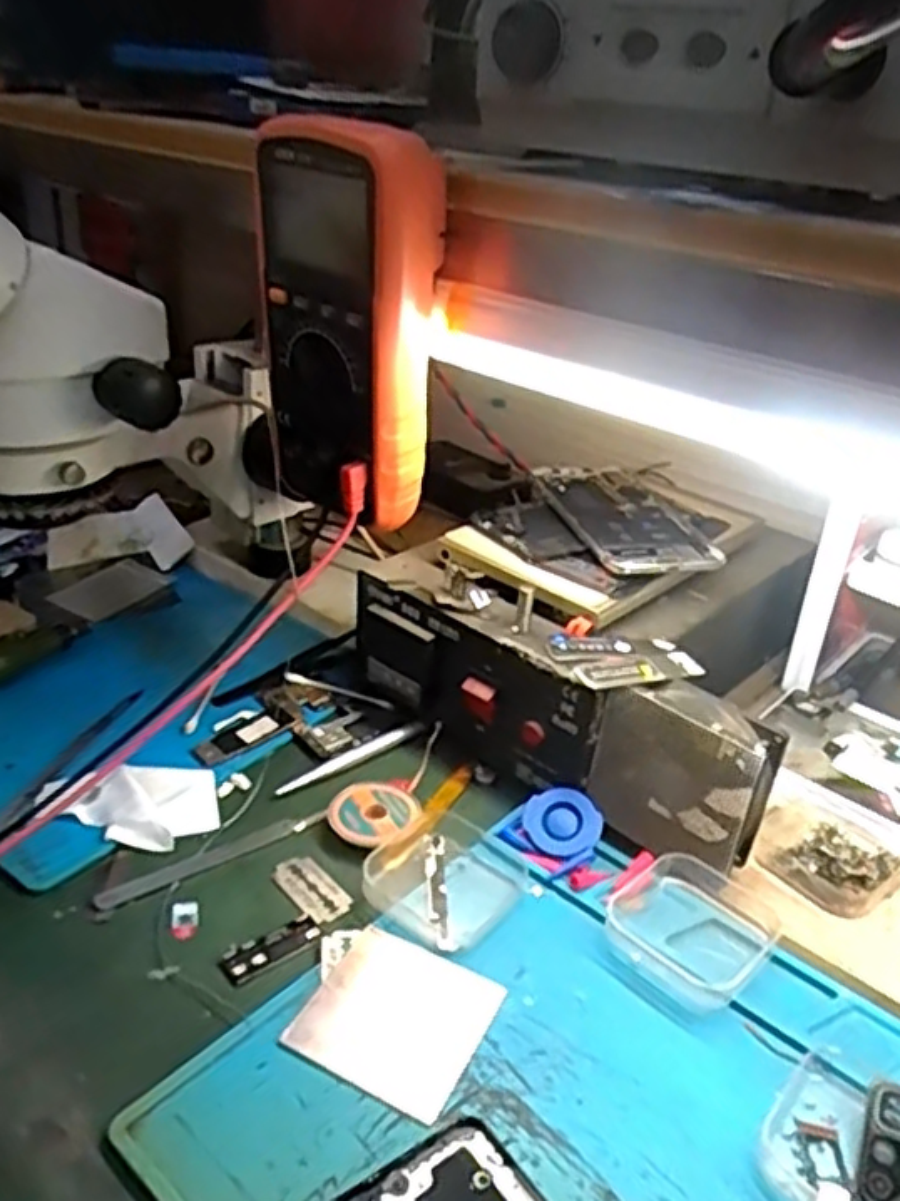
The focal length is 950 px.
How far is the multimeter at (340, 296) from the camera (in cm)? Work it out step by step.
Edge pixels: (376, 123), (376, 530)
True size ≈ 19.4 cm
Size in pixels = 530 − 123 = 407 px
Depth = focal length × true size / size in pixels = 950 × 19.4 / 407 = 45.3 cm
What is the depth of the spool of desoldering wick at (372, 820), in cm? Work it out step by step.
Edge pixels: (325, 816), (420, 816)
True size ≈ 4.8 cm
Size in pixels = 420 − 325 = 95 px
Depth = focal length × true size / size in pixels = 950 × 4.8 / 95 = 48.0 cm
